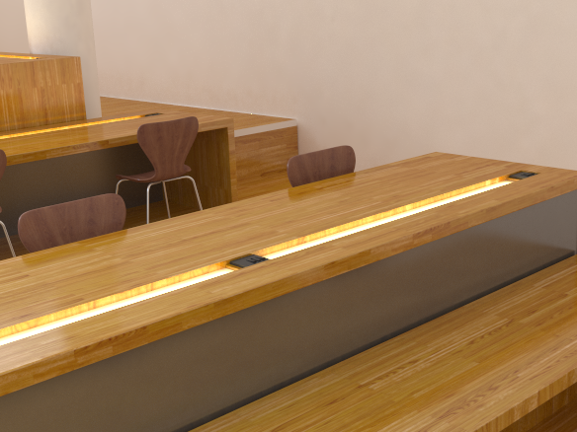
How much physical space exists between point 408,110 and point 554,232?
264cm

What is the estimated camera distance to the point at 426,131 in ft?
18.9

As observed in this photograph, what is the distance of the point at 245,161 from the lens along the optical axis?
634 centimetres

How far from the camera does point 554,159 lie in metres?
5.10

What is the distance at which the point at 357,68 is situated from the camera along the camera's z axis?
608 cm

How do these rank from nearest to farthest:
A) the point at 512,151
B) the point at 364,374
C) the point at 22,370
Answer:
the point at 22,370 → the point at 364,374 → the point at 512,151

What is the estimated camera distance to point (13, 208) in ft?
16.8

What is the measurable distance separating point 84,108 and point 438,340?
134 inches

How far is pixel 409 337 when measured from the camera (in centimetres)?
269

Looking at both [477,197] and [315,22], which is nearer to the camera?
[477,197]

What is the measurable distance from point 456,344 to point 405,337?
16 cm

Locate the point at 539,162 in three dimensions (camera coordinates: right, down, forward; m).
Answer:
(1.49, -0.32, 5.17)

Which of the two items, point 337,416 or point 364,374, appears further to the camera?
point 364,374

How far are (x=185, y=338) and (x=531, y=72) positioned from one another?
3.57m

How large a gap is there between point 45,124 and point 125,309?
132 inches

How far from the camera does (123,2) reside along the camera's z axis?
26.3 ft

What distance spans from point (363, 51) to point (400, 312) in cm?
359

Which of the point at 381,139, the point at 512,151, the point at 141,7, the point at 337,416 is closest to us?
the point at 337,416

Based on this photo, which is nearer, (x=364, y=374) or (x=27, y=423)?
(x=27, y=423)

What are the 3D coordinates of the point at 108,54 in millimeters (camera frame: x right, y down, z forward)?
(-1714, -1536, 8369)

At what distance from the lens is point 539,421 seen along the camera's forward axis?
3363 mm

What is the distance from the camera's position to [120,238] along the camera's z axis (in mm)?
2769

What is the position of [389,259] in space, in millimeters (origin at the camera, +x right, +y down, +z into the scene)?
(307, 133, 2647)
